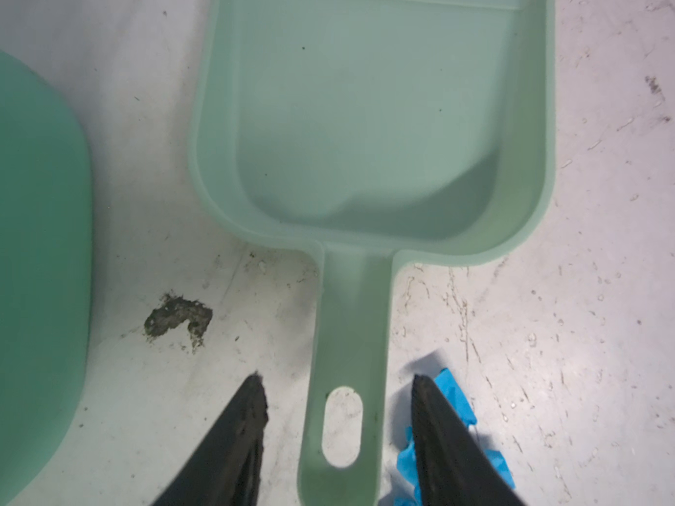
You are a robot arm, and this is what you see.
Determine the axial distance between the fingertips and the mint dustpan at [373, 128]. (Unit: metres) Format: JSON
Answer:
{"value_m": 0.090}
To line the tool tip up with the mint dustpan at [373, 128], do you move up or down in the image? Format: JSON
Answer:
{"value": "up"}
If the gripper moves 0.13 m in the direction it points, is it still short of the dark stain at [174, 311], or not? Format: JSON
Answer:
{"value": false}
does the gripper need to shift right to line up with the dark stain at [174, 311]
Format: JSON
Answer:
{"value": false}
